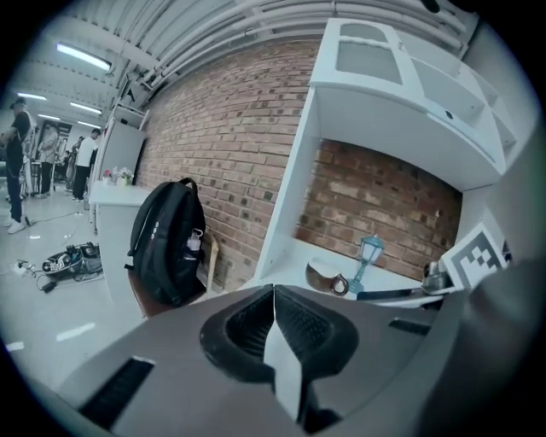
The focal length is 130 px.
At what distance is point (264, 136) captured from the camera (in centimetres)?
62.5

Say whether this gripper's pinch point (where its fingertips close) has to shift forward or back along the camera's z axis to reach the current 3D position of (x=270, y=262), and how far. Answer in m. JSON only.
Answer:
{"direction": "forward", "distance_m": 0.235}

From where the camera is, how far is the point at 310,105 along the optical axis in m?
0.242

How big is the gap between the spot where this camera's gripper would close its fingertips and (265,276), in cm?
24.8

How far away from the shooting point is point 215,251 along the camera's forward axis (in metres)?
0.604

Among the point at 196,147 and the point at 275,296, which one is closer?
the point at 275,296

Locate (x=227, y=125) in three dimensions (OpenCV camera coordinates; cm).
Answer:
(-29.7, -62.0, 71.9)

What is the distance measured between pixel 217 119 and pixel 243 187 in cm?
60.9

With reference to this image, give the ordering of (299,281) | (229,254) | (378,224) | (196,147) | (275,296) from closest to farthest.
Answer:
(275,296), (299,281), (378,224), (229,254), (196,147)

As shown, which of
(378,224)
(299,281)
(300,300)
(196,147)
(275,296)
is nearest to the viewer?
(300,300)

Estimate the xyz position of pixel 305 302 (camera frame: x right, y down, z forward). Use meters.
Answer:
(0.022, 0.054, 0.075)

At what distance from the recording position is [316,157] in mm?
531

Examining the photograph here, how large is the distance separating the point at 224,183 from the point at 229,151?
0.203m

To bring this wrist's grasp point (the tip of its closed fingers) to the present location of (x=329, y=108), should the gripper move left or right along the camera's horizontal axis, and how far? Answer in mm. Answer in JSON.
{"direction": "right", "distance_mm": 161}

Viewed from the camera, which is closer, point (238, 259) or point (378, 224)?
point (378, 224)

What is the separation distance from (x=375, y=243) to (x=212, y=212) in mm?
813

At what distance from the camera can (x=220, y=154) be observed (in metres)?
0.732

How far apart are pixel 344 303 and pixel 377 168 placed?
61.0 cm

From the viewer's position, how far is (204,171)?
78.6 centimetres

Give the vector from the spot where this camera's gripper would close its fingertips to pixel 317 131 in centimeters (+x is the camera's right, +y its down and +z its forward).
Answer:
(14.3, -34.7, 26.1)

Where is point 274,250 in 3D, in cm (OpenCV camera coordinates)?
(0.5, 8.1, 33.1)

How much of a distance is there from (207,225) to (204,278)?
0.349 meters

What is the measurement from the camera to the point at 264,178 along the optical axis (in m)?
0.627

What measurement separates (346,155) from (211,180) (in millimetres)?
764

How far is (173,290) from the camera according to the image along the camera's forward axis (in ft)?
1.393

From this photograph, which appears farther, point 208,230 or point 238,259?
point 208,230

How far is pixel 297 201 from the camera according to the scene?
387 mm
